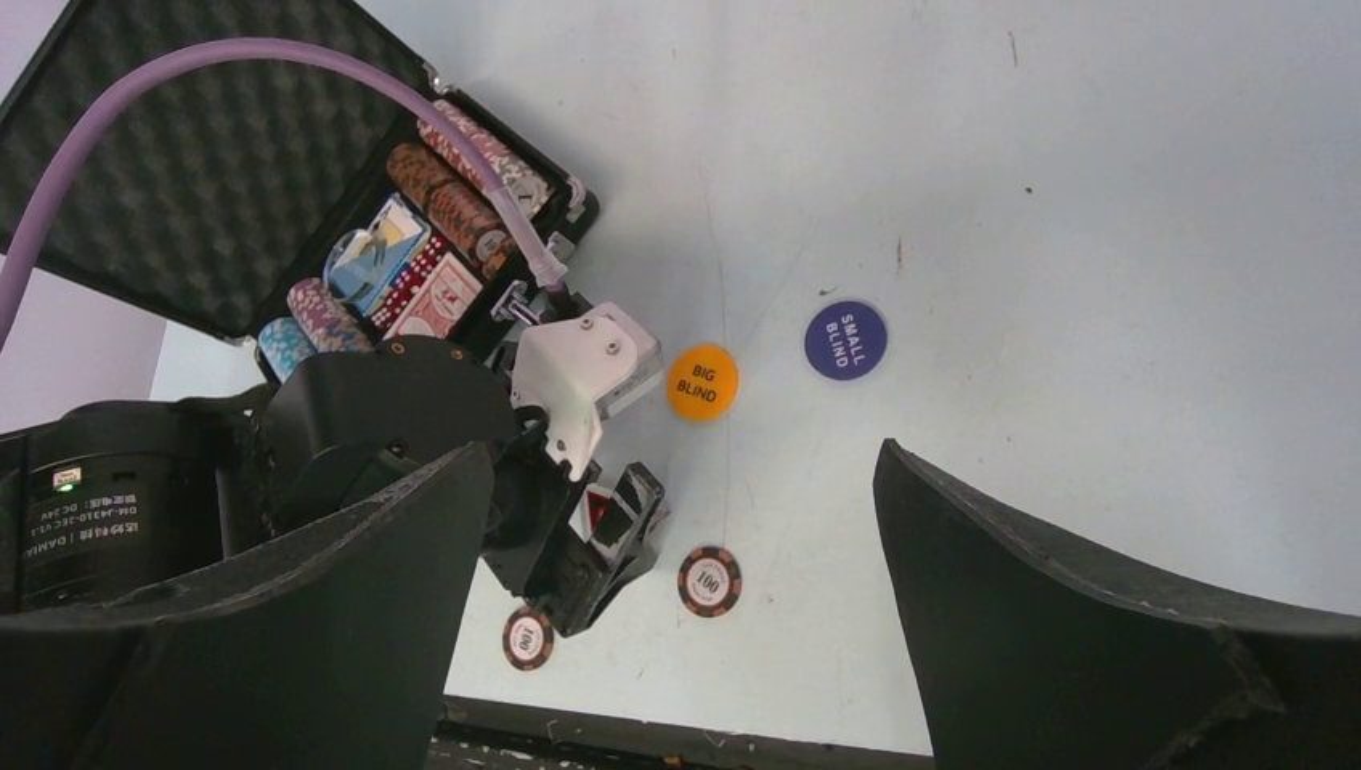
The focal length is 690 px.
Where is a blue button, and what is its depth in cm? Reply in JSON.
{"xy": [848, 332], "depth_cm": 40.4}
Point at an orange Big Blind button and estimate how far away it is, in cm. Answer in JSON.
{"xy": [702, 384], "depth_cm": 44.0}
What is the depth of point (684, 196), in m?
0.484
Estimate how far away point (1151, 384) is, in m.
0.332
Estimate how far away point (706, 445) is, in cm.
42.8
